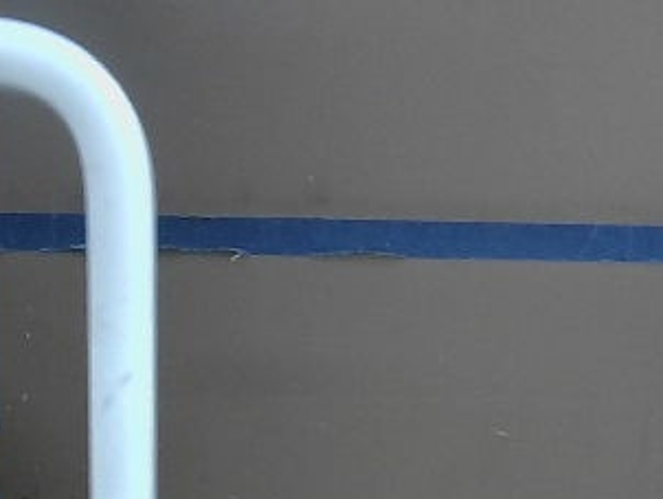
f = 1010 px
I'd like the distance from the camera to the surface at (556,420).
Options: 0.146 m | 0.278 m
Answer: 0.278 m
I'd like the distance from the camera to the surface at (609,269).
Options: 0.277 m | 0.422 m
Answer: 0.277 m
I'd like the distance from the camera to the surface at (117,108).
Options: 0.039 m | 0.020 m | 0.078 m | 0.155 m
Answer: 0.155 m
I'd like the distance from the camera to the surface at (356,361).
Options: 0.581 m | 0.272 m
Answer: 0.272 m
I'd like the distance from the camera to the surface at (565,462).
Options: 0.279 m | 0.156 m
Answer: 0.279 m
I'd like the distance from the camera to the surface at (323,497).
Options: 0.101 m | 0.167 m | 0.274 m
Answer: 0.274 m
